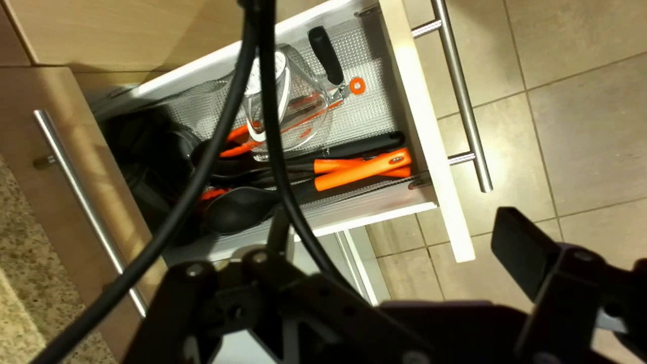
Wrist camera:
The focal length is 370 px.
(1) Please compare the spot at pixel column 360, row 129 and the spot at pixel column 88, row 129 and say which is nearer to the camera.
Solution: The spot at pixel column 88, row 129 is closer to the camera.
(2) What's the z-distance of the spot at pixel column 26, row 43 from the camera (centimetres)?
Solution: 36.0 centimeters, roughly.
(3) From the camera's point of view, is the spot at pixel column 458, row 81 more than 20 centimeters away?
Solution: Yes
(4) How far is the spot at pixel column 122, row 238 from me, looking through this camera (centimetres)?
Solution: It's about 38.2 centimeters away.
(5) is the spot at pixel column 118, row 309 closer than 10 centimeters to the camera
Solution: No
